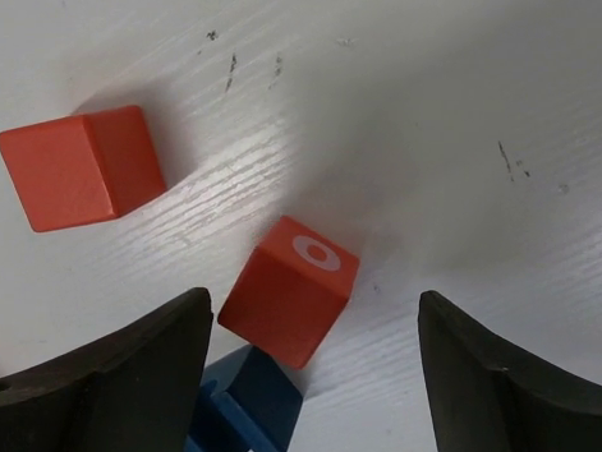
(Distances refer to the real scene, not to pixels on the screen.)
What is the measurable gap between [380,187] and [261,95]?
45mm

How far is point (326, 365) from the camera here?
0.177 m

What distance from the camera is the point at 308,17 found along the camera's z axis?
14.2cm

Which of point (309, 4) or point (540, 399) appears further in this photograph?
point (309, 4)

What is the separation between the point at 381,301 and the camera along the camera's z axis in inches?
6.48

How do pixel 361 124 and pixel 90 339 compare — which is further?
pixel 90 339

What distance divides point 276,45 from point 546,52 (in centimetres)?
7.4

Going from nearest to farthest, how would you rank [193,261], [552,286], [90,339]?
1. [552,286]
2. [193,261]
3. [90,339]

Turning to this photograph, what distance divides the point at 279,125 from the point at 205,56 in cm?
3.0

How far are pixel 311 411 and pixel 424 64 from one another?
12.7 centimetres

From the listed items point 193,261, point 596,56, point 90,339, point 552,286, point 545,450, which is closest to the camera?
point 545,450

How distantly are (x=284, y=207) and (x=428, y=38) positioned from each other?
6.6 centimetres

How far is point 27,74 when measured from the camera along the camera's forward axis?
167 mm

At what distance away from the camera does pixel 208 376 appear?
17.7 cm

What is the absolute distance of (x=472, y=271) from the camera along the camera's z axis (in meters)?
0.154

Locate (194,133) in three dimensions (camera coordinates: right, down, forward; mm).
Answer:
(-33, -29, 161)

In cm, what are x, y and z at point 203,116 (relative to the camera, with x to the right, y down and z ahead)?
(-3.0, -3.4, 15.8)

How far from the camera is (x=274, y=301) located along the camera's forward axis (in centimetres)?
14.1

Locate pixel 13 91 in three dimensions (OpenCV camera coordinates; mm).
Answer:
(-94, -44, 170)

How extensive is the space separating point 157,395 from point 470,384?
0.064 meters

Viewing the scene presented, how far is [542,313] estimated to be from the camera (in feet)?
0.503

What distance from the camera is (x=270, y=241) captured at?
0.143m
